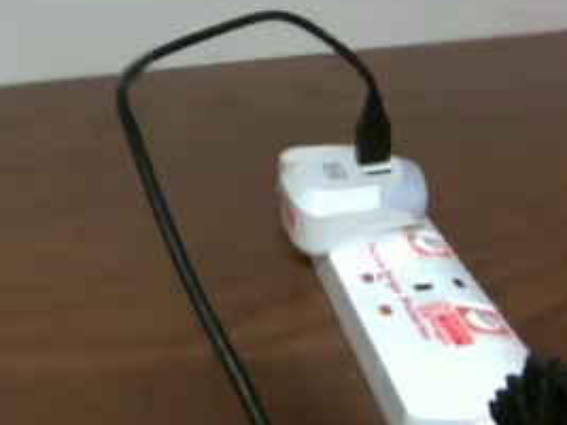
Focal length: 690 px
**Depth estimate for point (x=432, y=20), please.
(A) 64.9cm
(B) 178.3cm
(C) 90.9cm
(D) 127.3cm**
A

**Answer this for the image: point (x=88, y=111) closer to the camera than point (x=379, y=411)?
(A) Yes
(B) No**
B

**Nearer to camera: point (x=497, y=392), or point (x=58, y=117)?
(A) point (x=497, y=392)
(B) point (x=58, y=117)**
A

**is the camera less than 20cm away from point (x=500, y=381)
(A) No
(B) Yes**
A

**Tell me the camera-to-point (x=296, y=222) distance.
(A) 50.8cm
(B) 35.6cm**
B

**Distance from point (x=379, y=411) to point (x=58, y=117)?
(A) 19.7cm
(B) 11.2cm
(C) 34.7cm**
C

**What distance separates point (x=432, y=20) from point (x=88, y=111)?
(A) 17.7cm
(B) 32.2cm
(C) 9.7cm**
B

